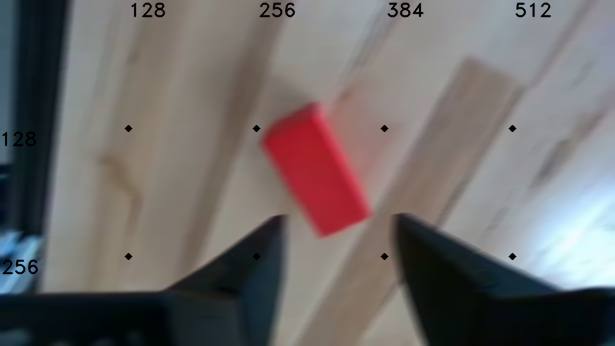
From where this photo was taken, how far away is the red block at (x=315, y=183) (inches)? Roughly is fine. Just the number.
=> 6
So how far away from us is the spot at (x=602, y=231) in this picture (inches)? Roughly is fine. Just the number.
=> 8
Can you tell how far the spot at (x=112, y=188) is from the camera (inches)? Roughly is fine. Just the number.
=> 7
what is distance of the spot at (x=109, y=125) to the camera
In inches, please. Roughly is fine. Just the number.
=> 7
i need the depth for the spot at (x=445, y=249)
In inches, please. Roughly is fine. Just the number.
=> 3
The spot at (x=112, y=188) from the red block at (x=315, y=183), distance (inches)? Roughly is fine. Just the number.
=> 5
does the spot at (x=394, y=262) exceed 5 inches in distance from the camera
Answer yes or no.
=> Yes
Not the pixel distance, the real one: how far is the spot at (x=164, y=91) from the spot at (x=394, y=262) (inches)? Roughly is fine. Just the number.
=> 7
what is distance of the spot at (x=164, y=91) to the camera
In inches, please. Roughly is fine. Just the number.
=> 6
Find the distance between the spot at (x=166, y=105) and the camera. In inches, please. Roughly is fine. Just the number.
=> 6
